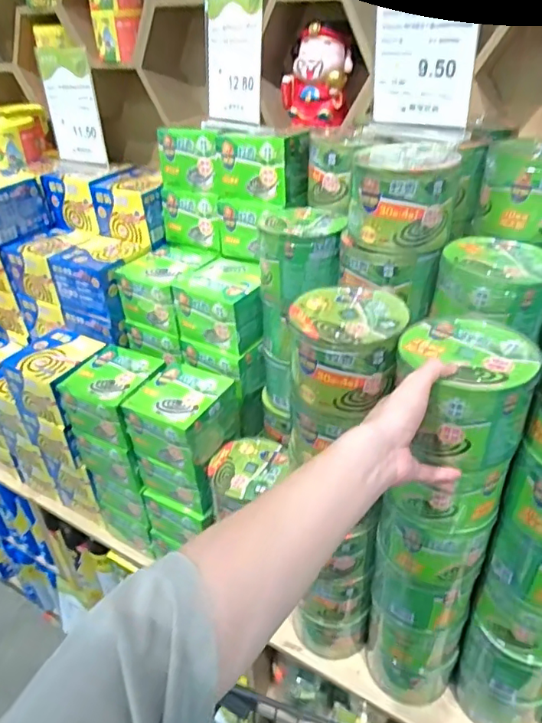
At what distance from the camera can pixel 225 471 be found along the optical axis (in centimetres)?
82.8

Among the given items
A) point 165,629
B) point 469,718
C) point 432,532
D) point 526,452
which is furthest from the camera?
point 469,718

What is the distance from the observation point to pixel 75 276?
95.2 centimetres

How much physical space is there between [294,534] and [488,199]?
550 millimetres

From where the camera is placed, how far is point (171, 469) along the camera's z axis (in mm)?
880

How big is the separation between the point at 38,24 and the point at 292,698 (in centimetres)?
170.8

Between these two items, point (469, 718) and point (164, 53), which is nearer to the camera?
point (469, 718)

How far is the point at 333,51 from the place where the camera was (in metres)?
1.00

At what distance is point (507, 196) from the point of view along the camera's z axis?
2.173 feet

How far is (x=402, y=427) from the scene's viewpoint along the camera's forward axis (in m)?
0.44

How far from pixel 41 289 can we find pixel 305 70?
0.68 meters

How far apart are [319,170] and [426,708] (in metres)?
0.88

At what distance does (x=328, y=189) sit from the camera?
0.81 meters

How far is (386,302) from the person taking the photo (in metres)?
0.61

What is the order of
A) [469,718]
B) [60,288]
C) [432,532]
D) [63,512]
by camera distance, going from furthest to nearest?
[63,512]
[60,288]
[469,718]
[432,532]

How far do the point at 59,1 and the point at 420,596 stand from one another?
4.780 ft

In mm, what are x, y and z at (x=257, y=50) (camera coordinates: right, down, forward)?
(-21, -487, 811)

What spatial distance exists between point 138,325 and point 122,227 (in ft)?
0.65

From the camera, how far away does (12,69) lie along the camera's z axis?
4.565ft

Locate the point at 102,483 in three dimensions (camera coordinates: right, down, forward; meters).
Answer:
(-0.340, 0.246, 1.044)

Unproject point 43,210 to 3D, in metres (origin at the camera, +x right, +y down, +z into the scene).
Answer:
(-0.483, -0.321, 1.099)

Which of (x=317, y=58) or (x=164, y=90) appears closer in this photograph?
(x=317, y=58)

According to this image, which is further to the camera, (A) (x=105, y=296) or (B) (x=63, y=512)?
(B) (x=63, y=512)
